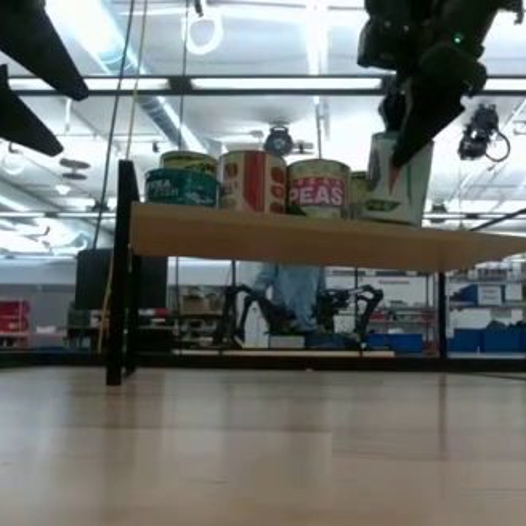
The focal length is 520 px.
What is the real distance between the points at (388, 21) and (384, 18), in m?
0.005
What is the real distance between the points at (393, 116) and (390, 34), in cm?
9.6
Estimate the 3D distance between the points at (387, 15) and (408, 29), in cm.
2.3
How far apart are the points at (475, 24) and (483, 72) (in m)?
0.098
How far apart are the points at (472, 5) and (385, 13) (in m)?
0.091
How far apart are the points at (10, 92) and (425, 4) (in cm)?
39.5
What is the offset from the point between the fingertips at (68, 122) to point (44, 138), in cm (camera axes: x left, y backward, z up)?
2.4, -1.6, -0.6
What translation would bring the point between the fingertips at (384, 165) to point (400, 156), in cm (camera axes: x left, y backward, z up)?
-1.2, 3.4, 0.1
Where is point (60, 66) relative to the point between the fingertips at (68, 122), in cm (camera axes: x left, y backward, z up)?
-1.1, 3.1, 2.3
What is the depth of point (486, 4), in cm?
50.3
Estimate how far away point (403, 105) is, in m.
0.565
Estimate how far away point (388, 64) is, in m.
0.538
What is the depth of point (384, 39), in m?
0.492
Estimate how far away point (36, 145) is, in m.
0.347
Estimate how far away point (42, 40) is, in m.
0.298
